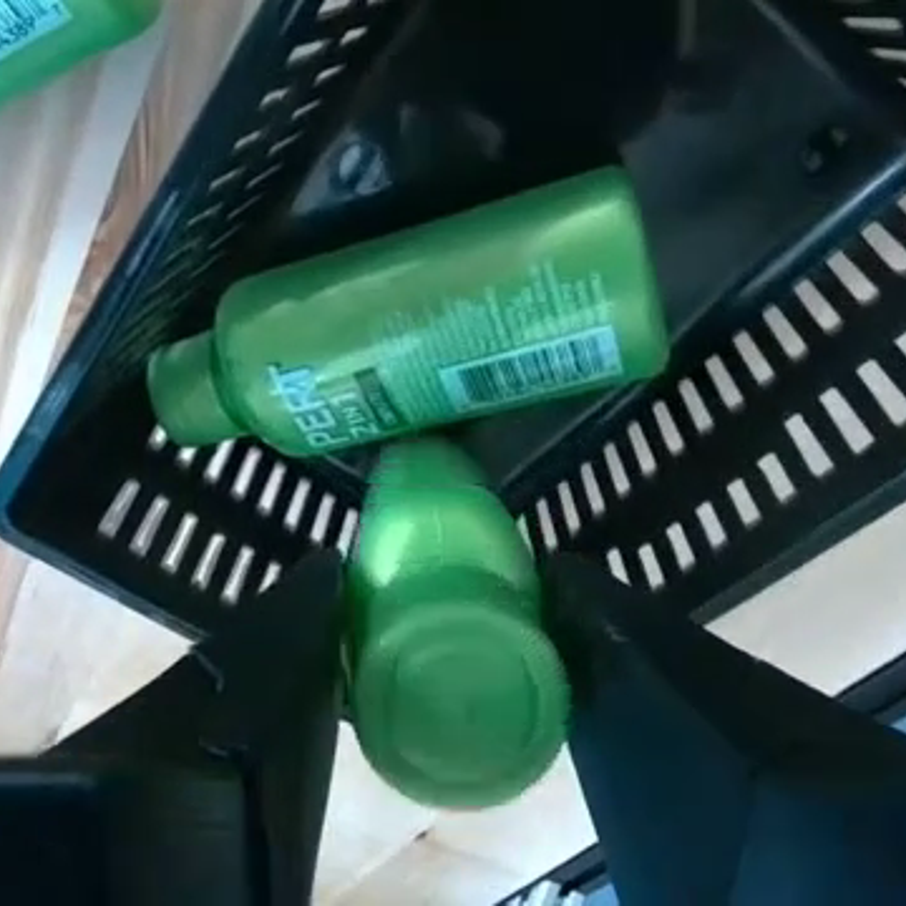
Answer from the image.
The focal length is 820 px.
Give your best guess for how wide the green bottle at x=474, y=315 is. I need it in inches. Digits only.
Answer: 1.4
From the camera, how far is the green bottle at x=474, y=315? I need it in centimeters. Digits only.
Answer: 13.9
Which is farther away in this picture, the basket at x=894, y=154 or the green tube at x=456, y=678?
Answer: basket
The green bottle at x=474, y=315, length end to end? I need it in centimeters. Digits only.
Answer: 9.2
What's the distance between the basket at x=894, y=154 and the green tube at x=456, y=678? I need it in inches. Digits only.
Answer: 4.9
